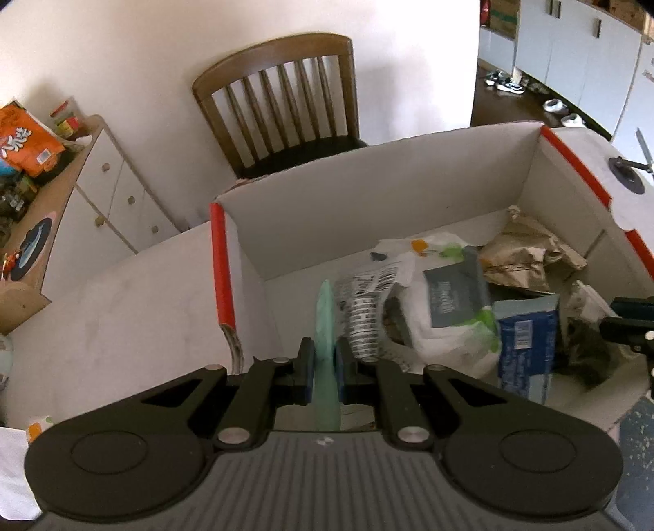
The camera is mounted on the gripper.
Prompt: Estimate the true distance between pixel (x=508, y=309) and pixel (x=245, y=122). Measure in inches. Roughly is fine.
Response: approximately 34 inches

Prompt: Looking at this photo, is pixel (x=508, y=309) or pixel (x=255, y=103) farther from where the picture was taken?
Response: pixel (x=255, y=103)

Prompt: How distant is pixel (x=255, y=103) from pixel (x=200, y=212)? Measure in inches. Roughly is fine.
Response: approximately 18 inches

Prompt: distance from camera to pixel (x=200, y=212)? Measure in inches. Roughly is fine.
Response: approximately 42 inches

